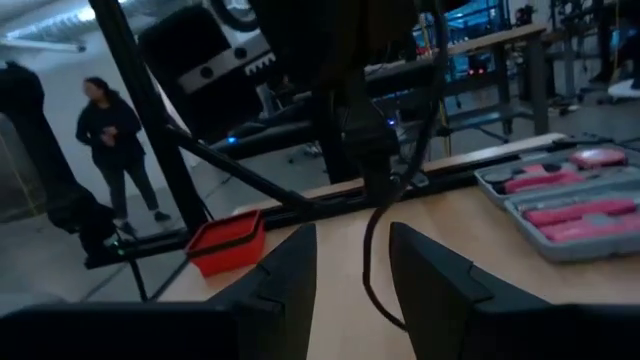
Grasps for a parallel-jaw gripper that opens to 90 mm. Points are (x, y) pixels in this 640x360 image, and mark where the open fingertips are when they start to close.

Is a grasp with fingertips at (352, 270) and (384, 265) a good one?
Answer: Yes

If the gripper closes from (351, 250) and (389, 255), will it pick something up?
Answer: Yes

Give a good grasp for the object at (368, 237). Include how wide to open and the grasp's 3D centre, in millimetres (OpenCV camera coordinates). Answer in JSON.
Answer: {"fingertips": [[357, 276], [380, 273]], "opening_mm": 28, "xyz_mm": [54, 110, 386]}

